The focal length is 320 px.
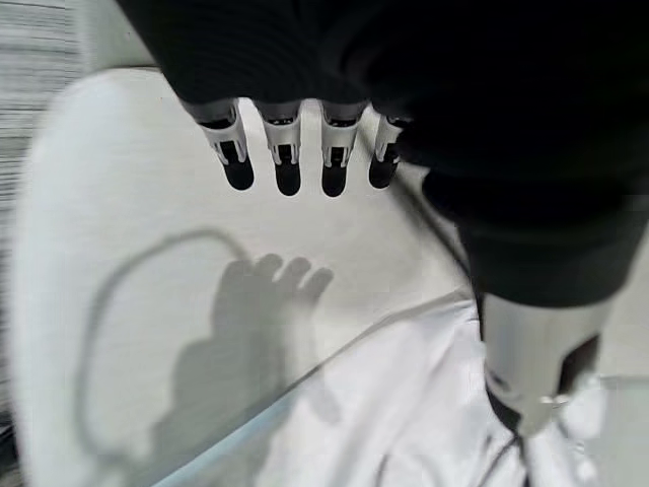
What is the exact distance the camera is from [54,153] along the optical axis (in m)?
0.209

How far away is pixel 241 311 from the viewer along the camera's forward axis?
0.203 metres

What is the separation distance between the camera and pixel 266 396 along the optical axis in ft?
0.647

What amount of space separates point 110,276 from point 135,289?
0.063ft

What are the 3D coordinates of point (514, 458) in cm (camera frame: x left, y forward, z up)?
(-13.5, 23.5, -14.5)

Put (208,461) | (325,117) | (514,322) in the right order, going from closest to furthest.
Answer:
1. (514,322)
2. (325,117)
3. (208,461)

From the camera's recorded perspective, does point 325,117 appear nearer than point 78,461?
Yes

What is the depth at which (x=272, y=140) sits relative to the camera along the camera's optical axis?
151 mm

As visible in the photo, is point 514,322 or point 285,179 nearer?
point 514,322

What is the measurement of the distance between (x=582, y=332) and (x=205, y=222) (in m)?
0.200

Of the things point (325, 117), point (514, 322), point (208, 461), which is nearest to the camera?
point (514, 322)

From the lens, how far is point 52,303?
19.6cm

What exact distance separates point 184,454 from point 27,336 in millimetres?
118

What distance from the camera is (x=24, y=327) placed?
7.50 inches

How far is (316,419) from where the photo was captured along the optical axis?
0.653 feet

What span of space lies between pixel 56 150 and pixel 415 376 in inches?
11.33

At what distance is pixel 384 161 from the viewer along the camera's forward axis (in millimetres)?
149

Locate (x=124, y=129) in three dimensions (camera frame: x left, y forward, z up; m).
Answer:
(0.139, 0.214, 0.089)

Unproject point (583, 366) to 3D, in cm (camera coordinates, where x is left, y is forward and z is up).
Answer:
(-5.9, 7.5, -2.5)

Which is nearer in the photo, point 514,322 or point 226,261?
point 514,322

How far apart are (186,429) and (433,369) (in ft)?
0.549

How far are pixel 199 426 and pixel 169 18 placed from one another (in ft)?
0.644

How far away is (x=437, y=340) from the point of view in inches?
9.63
